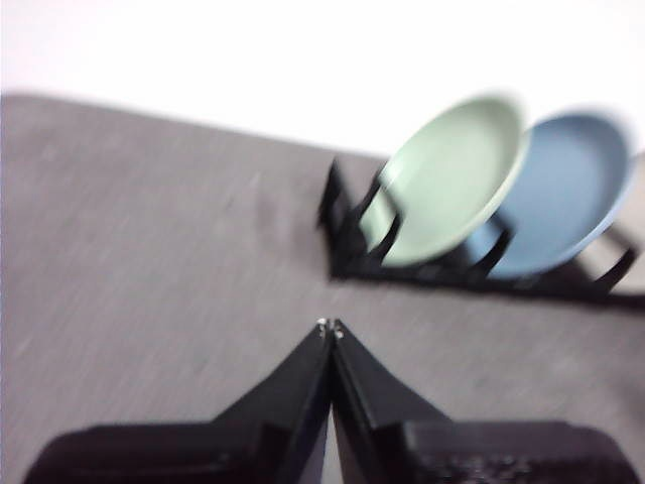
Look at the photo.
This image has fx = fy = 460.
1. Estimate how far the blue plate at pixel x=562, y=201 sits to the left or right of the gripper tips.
23.7 centimetres to the right
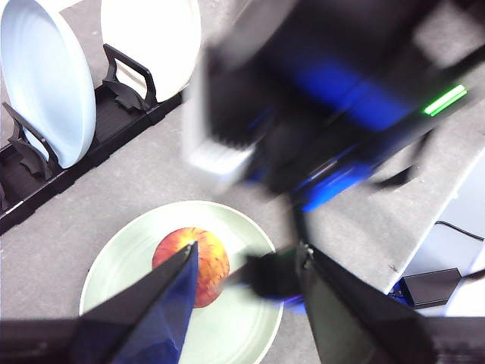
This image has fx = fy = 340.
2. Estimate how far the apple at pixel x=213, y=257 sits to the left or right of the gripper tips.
3.3 centimetres to the left
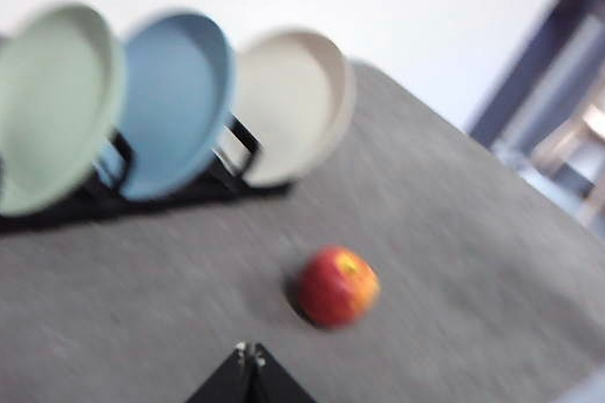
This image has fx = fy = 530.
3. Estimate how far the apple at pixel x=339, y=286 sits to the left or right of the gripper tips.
8.1 centimetres to the right
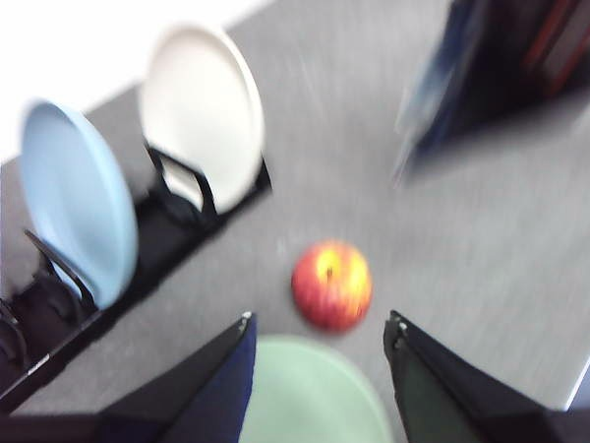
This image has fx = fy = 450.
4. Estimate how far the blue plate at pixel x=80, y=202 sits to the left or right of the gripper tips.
24.4 centimetres to the left
